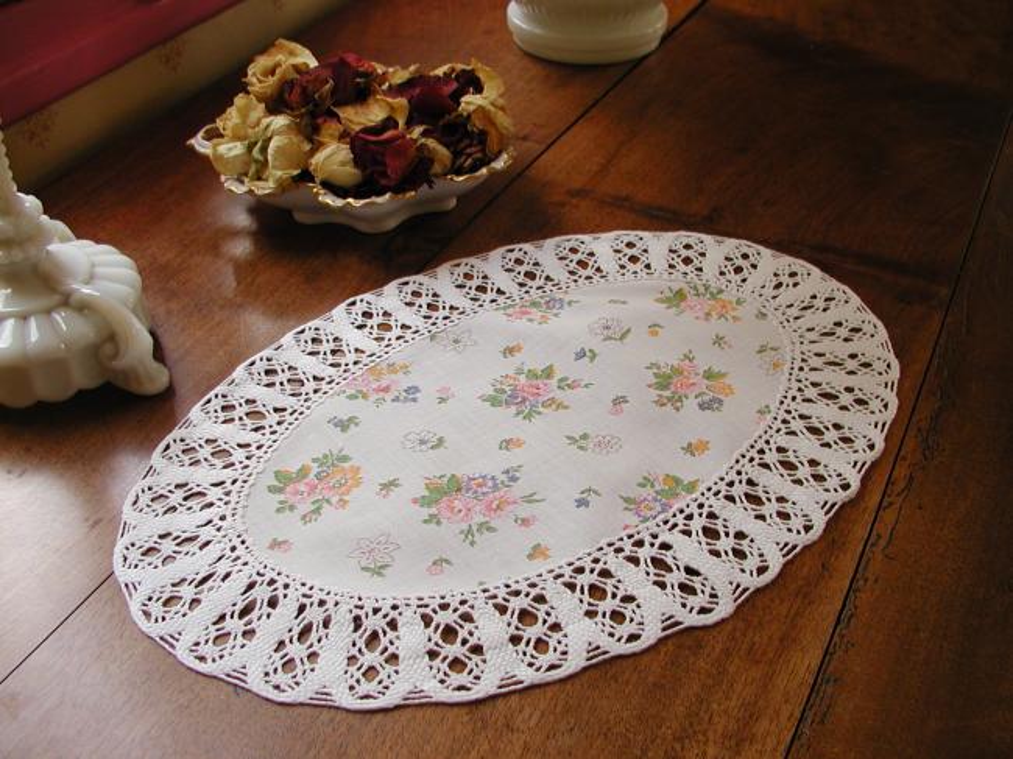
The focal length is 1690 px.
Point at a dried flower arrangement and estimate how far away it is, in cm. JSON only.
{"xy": [359, 123], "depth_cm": 102.6}
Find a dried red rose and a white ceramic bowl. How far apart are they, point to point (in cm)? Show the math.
Dried red rose: at (329, 84), depth ≈ 103.0 cm
White ceramic bowl: at (362, 209), depth ≈ 101.4 cm
Offset in the image plane ≈ 8.0 cm
Depth offset = 103.0 - 101.4 = 1.6 cm
Total distance = √(offset in the image plane² + depth offset²) = √(8.0² + 1.6²) = 8.2 cm
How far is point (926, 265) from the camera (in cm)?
101.6
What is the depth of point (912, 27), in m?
1.31
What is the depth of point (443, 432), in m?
0.90
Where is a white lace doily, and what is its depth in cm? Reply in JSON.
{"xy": [508, 469], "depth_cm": 87.6}
